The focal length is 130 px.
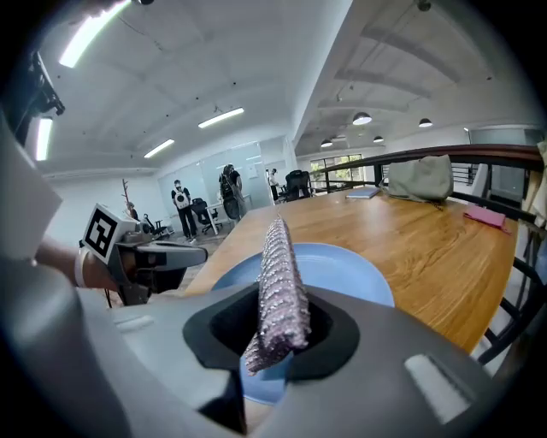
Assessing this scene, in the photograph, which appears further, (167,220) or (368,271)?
(167,220)

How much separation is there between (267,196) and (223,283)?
3.77 m

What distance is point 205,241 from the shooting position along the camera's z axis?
2.68m

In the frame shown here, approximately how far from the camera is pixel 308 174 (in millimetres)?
2612

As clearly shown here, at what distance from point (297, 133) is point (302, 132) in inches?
6.44

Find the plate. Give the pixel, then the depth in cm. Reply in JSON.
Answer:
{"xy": [342, 269], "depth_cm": 19.0}

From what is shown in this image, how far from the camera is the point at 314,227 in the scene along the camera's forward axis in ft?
1.33

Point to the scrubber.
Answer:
[281, 287]

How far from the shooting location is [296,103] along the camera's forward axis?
214.6 cm

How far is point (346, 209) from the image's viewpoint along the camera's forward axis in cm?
49.8

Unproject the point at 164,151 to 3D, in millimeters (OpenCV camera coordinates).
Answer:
(-3882, -2394, 3442)

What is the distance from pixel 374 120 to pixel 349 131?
117.8cm

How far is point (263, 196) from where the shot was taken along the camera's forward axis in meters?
3.88

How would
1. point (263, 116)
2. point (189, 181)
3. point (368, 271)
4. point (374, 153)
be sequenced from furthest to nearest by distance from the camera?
point (374, 153) → point (189, 181) → point (263, 116) → point (368, 271)

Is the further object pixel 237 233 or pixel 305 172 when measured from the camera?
pixel 305 172

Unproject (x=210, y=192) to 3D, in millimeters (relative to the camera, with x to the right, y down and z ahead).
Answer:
(-2066, -889, 3915)

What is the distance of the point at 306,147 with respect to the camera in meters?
4.94

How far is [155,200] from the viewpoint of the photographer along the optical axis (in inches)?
144.58

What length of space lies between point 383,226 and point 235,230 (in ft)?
1.80
